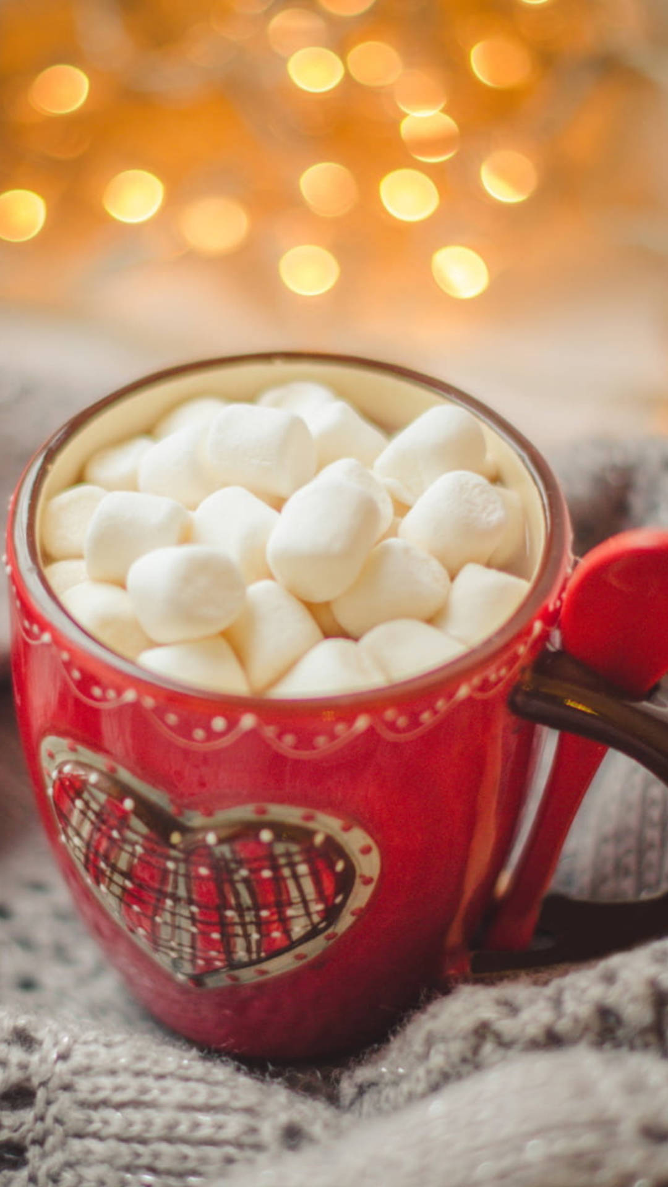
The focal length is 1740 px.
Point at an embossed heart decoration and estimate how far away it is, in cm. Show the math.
Position in the image: (208, 872)
Edge pixels: (51, 807), (351, 923)
Apparent span = √((351 − 51)² + (923 − 807)²) = 322 px
Real span ≈ 5.1 cm
Depth = focal length × real span ÷ apparent span = 1740 × 5.1 ÷ 322 = 27.6 cm
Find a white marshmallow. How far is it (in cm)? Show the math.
Position in the image: (323, 539)
Edge pixels: (290, 591), (355, 486)
Apparent span = √((355 − 290)² + (591 − 486)²) = 123 px
Real span ≈ 1.9 cm
Depth = focal length × real span ÷ apparent span = 1740 × 1.9 ÷ 123 = 26.9 cm
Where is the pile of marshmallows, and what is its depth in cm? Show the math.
Position in the image: (288, 546)
Edge pixels: (42, 546), (523, 539)
Apparent span = √((523 − 42)² + (546 − 539)²) = 481 px
Real span ≈ 7.7 cm
Depth = focal length × real span ÷ apparent span = 1740 × 7.7 ÷ 481 = 27.9 cm
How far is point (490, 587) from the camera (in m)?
0.276
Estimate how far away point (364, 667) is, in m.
0.268
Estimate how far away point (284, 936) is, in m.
0.281
